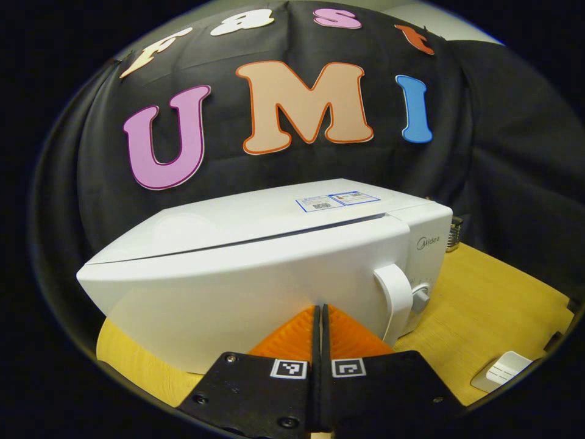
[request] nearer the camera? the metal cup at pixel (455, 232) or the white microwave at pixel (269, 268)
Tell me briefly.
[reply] The white microwave is in front.
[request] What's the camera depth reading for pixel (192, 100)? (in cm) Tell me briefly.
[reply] The depth is 36.0 centimeters.
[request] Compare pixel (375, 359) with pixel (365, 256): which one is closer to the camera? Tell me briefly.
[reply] Pixel (375, 359) is closer.
